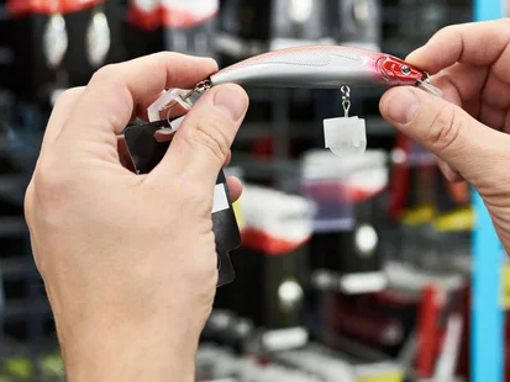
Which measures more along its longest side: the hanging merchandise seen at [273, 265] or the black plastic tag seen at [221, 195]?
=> the hanging merchandise
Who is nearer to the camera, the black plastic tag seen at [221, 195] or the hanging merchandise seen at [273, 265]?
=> the black plastic tag
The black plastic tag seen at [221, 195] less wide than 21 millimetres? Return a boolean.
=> false
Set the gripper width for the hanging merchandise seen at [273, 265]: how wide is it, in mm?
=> about 62 millimetres
